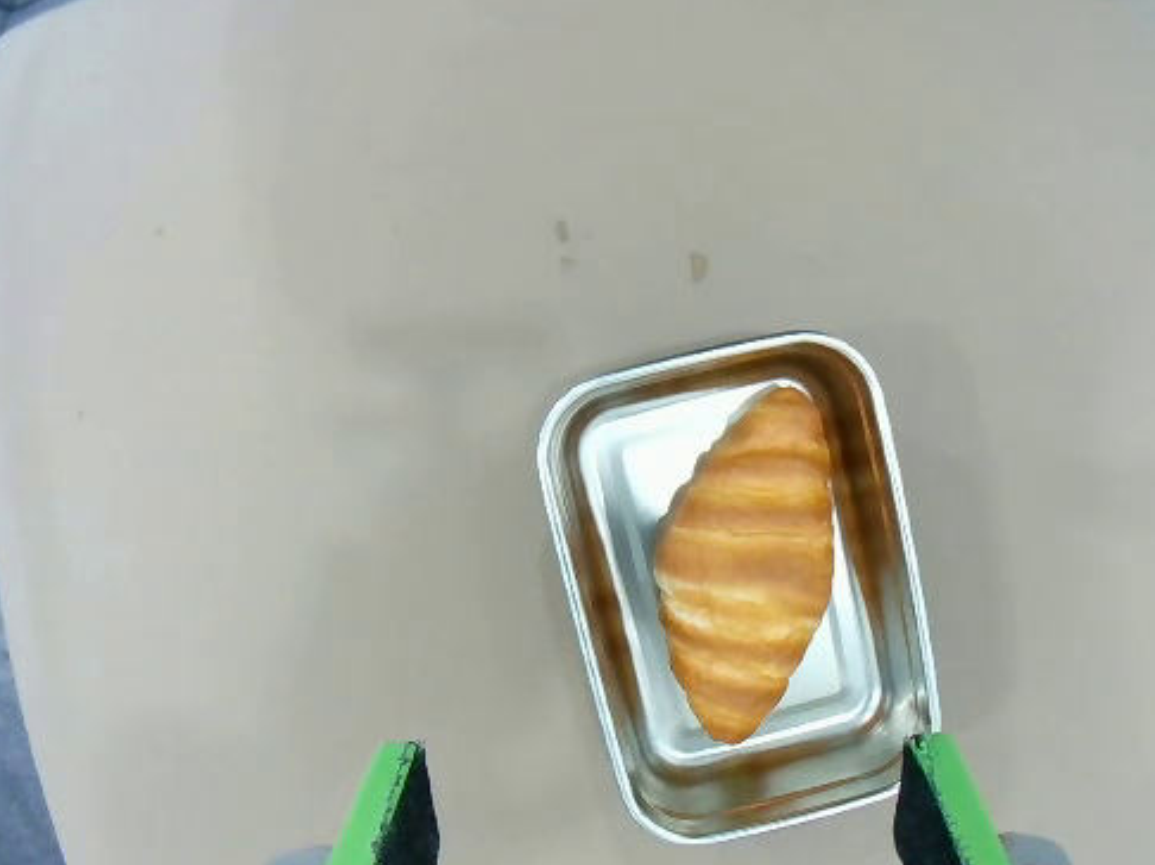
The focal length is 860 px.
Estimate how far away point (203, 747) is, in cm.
37.4
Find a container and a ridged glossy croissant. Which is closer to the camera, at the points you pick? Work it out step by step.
Container: at (623, 440), depth ~ 35.4 cm
Ridged glossy croissant: at (745, 543), depth ~ 31.9 cm
Depths: 31.9 < 35.4
Closer: ridged glossy croissant
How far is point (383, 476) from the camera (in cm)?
35.7
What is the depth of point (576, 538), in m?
0.354
